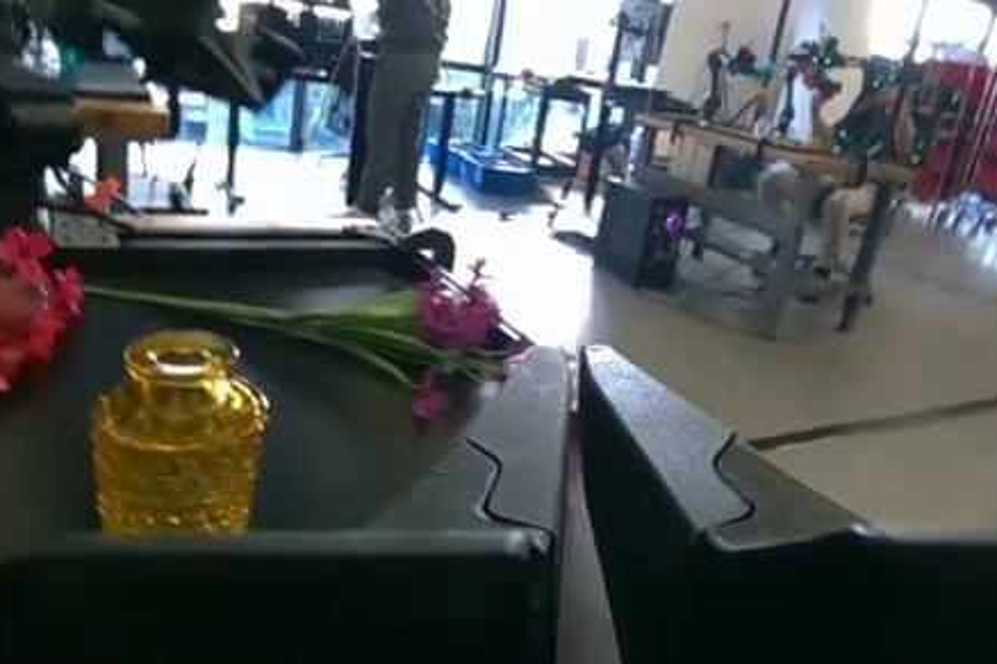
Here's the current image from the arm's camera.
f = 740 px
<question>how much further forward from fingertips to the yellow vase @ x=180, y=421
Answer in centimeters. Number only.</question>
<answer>18.2</answer>
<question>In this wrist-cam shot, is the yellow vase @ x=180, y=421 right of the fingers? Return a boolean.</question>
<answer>false</answer>
